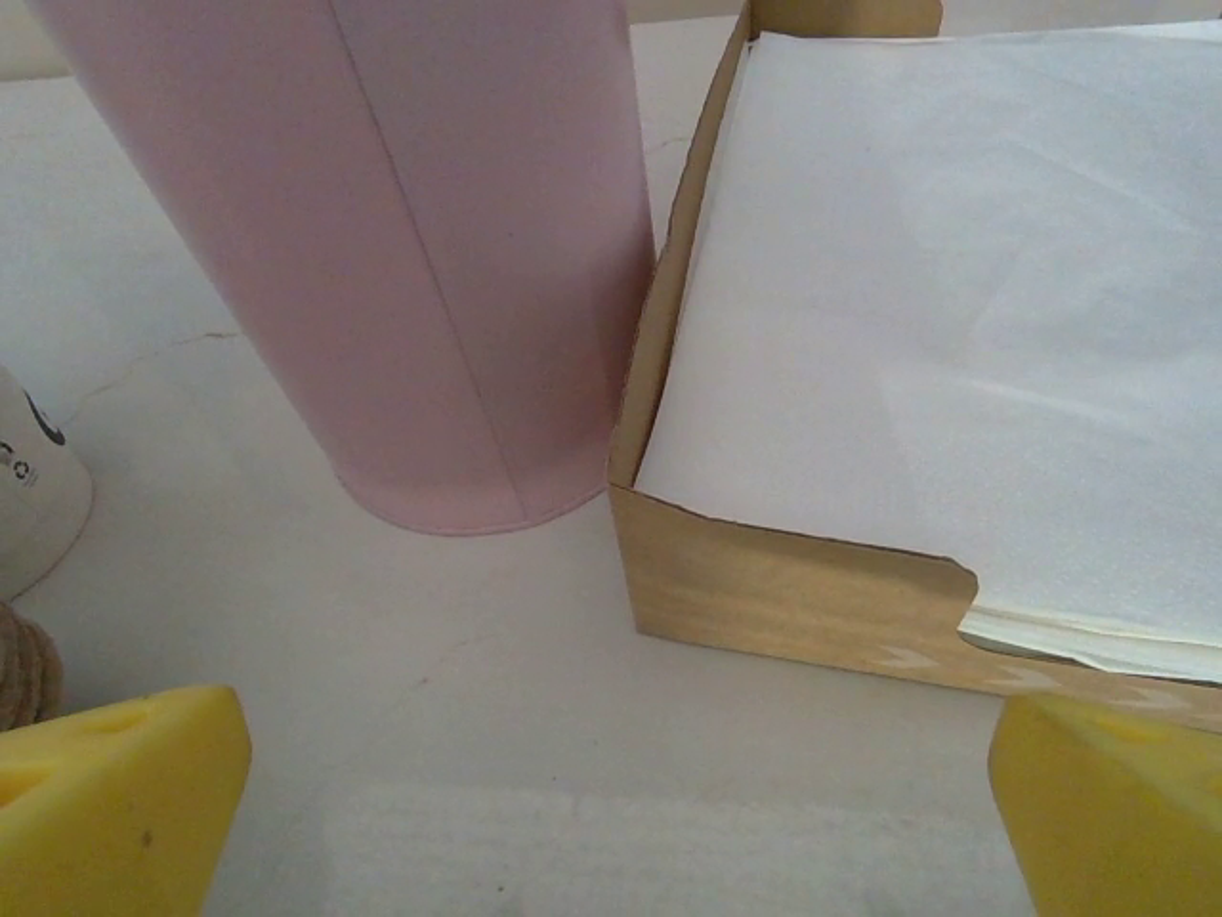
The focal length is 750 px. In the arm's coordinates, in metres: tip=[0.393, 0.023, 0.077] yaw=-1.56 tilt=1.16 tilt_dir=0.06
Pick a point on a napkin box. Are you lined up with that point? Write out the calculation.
Napkin box: at (802, 575)
Going straight down, the gripper lands at: (657, 850)
Gap right in the picture ≈ 0.029 m
Gap up in the picture ≈ 0.032 m
Picture right, in the arm's axes = (cos(yaw), sin(yaw)) = (cos(-1.56), sin(-1.56)) = (0.011, -1.000)
Picture up, in the arm's axes = (-sin(yaw), cos(yaw)) = (1.000, 0.011)
Move = gap right × picture right + gap up × picture up = 0.029 × (0.011, -1.000) + 0.032 × (1.000, 0.011) = (0.032, -0.029) m
Target = tip + move = (0.393, 0.023) + (0.032, -0.029) = (0.425, -0.006) m
Length of the move = √(0.032² + (-0.029)²) = 0.043 m
Lined up (within 0.02 m)? 0.043 ≥ 0.02, so no
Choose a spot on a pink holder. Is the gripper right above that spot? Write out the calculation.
Pink holder: at (422, 251)
Going straight down, the gripper lands at: (657, 850)
Gap right in the picture ≈ -0.031 m
Gap up in the picture ≈ 0.077 m
Picture right, in the arm's axes = (cos(yaw), sin(yaw)) = (cos(-1.56), sin(-1.56)) = (0.011, -1.000)
Picture up, in the arm's axes = (-sin(yaw), cos(yaw)) = (1.000, 0.011)
Move = gap right × picture right + gap up × picture up = -0.031 × (0.011, -1.000) + 0.077 × (1.000, 0.011) = (0.077, 0.032) m
Target = tip + move = (0.393, 0.023) + (0.077, 0.032) = (0.470, 0.055) m
Length of the move = √(0.077² + 0.032²) = 0.083 m
Lined up (within 0.02 m)? 0.083 ≥ 0.02, so no
